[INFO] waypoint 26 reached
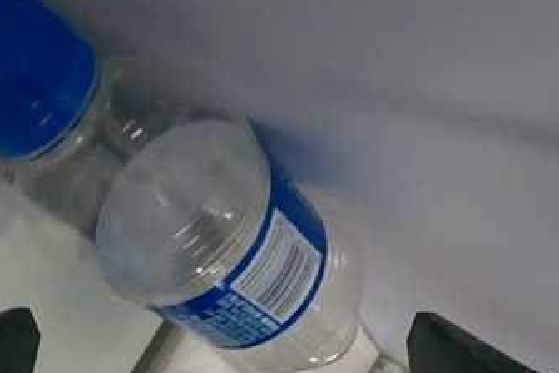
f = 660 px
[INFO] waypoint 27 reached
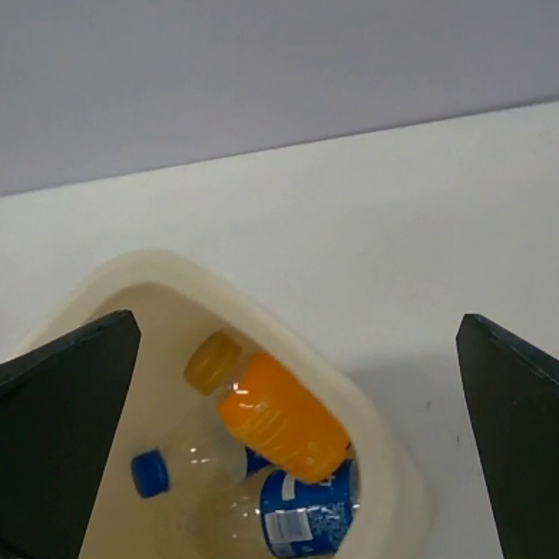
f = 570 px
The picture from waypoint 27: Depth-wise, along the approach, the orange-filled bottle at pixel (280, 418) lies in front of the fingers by 75 millimetres.
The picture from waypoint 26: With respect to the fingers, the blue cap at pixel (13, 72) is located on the left.
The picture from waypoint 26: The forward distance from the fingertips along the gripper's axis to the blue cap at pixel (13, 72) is 22 millimetres.
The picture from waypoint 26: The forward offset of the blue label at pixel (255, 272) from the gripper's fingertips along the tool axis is 22 millimetres.
